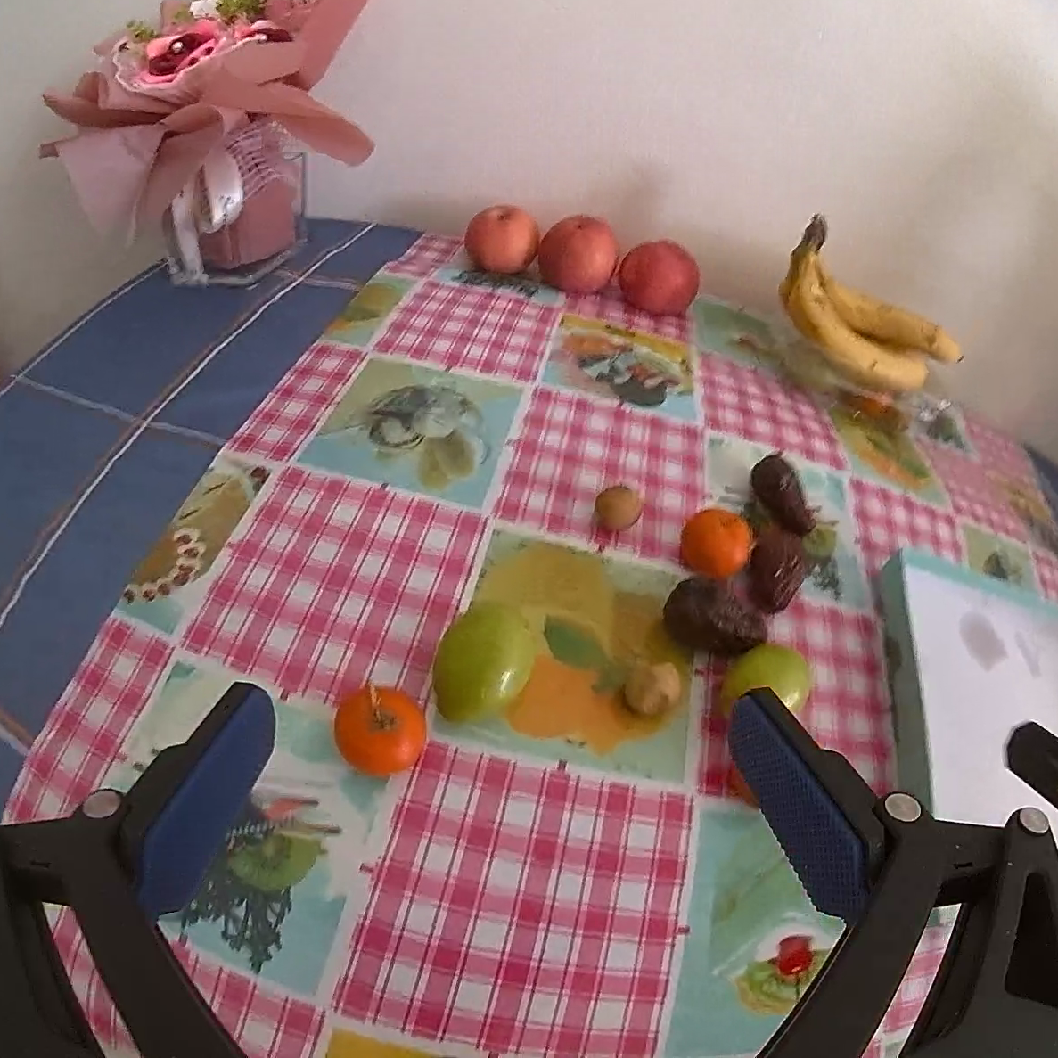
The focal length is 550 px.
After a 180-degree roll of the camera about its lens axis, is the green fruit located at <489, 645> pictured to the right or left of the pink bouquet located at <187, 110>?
Left.
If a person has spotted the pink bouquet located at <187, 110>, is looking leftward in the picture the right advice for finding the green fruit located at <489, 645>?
No.
